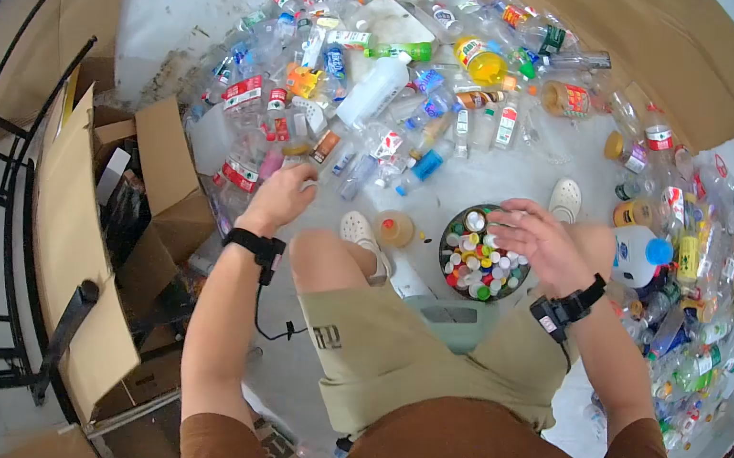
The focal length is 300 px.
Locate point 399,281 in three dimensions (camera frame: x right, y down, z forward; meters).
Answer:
(0.099, 0.162, 0.892)

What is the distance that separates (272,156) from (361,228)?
0.394 m

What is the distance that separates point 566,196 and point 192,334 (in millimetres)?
922

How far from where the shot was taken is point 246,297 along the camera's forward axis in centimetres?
31.4

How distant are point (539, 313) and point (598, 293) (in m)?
0.090

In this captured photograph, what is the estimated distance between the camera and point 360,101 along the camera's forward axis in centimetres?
83.9

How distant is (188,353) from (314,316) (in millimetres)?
232

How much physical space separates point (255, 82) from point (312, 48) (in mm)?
234

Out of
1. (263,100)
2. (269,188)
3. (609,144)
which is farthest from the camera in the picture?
(263,100)

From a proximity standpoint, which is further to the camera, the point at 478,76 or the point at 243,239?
the point at 478,76

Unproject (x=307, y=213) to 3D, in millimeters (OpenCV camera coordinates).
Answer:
(-192, -49, 948)

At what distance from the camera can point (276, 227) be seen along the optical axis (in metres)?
0.373

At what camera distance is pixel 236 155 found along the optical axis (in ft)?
3.199

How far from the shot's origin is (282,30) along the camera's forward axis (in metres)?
0.903

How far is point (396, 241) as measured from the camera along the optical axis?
79.5 cm

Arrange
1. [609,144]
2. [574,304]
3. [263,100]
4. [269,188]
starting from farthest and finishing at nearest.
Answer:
[263,100], [609,144], [269,188], [574,304]

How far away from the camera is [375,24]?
2.806ft

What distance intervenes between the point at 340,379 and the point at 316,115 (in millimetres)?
775

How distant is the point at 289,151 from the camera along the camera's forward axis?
0.948 meters

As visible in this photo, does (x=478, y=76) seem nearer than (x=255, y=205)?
No

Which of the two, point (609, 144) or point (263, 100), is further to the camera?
point (263, 100)

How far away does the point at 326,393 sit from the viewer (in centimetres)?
44.4

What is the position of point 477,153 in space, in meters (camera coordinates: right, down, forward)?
(0.331, -0.231, 0.825)
